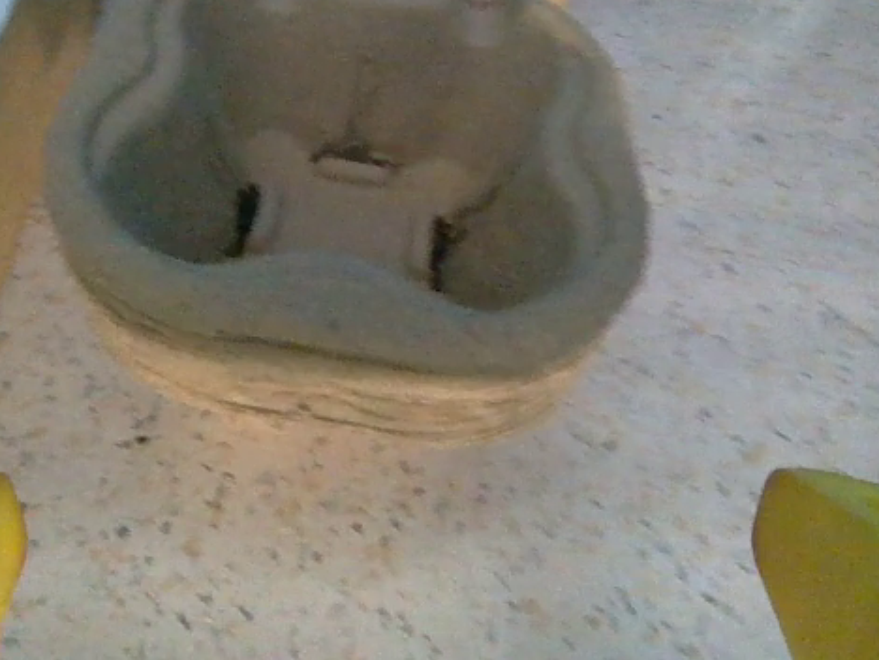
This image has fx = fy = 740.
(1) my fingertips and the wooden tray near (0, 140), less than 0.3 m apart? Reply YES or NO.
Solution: YES
